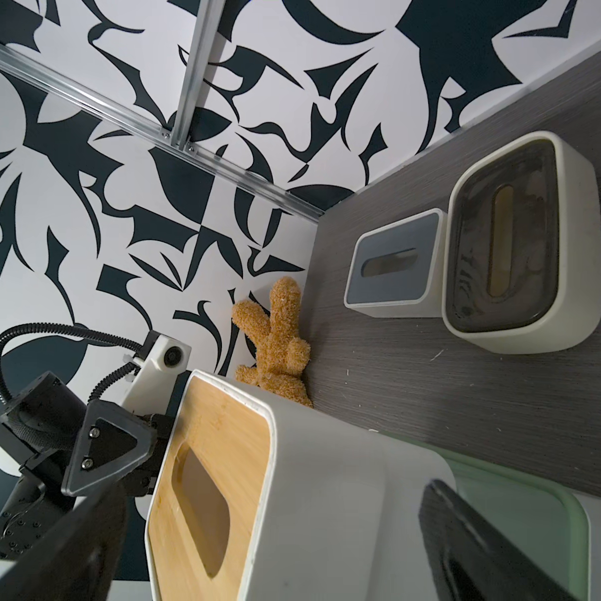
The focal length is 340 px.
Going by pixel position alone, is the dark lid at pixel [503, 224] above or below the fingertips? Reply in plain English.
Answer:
The dark lid at pixel [503, 224] appears above the fingertips in the camera image.
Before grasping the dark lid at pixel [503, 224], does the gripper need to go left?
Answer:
no
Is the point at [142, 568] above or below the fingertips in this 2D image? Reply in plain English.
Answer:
In the 2D image, the point at [142, 568] is below the fingertips.
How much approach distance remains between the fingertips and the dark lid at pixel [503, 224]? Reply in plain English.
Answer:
The approach-axis offset between the TCP and the dark lid at pixel [503, 224] is 11.0 in.
